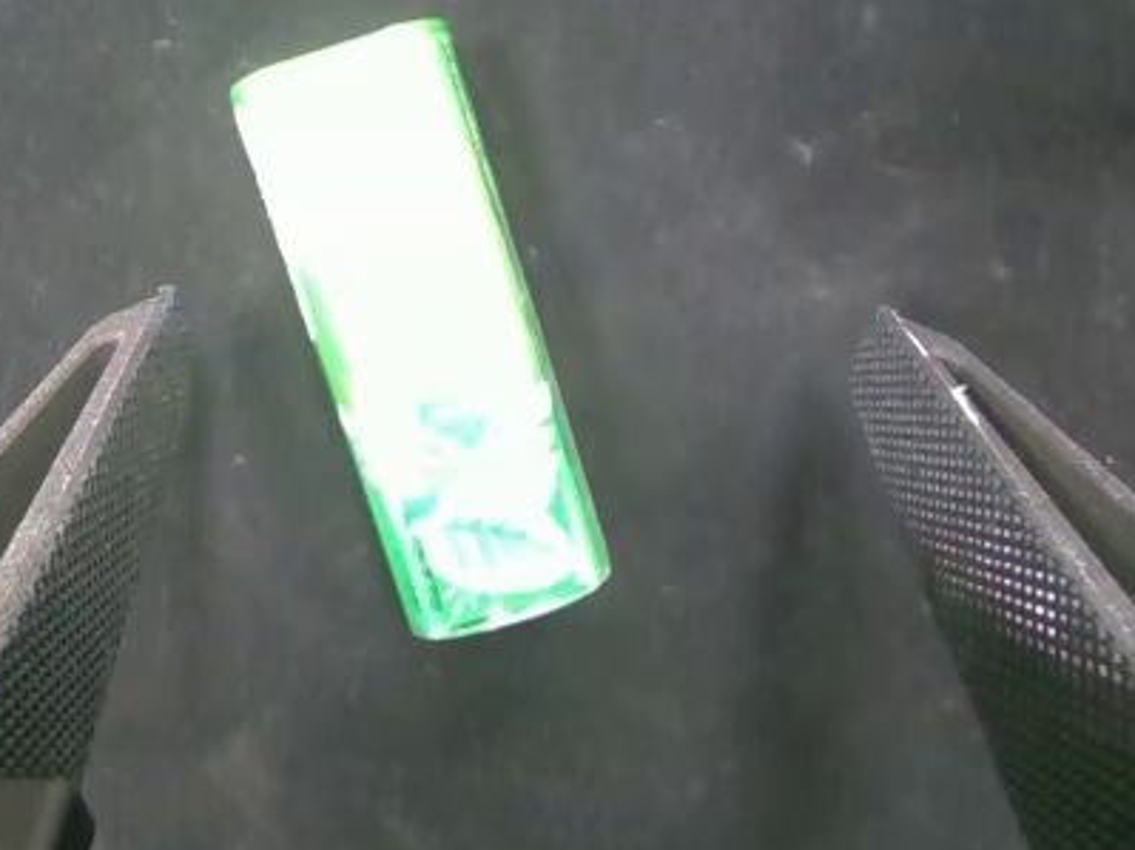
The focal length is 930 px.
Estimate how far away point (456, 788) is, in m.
0.145
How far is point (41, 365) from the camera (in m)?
0.132
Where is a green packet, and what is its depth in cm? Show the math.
Position in the image: (354, 112)
Endpoints: (333, 48), (512, 620)
Apparent span = sqrt((512 - 333)**2 + (620 - 48)**2) = 599 px
Actual span ~ 7.7 cm
Depth = focal length * actual span / apparent span = 930 * 7.7 / 599 = 12.0 cm
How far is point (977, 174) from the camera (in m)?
0.134
